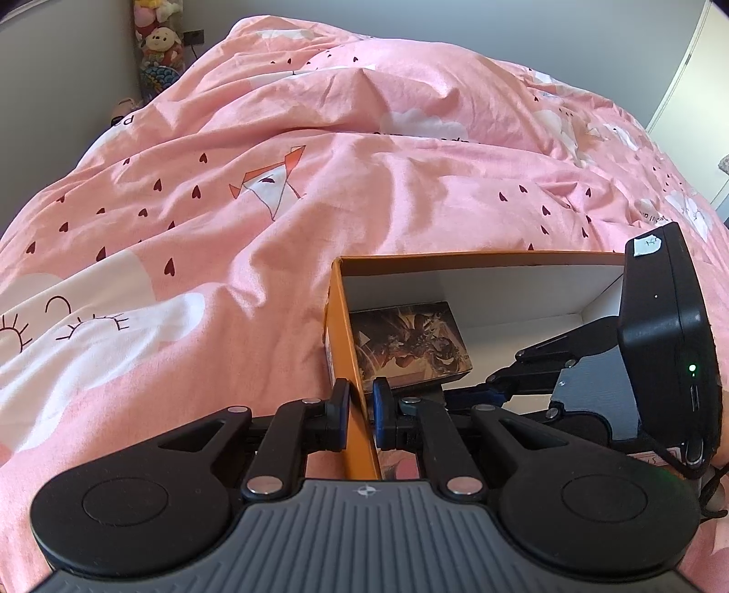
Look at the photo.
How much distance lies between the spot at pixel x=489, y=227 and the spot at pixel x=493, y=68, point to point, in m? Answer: Best guess: 0.372m.
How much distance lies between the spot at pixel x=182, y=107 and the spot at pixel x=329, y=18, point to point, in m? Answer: Best guess: 1.261m.
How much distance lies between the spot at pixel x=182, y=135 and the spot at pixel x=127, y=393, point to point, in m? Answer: Best guess: 0.340m.
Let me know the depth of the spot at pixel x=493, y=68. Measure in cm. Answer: That's 44.5cm.
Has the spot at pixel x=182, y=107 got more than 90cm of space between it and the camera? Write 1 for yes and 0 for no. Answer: 0
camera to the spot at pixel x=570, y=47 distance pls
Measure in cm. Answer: Roughly 112.2cm.
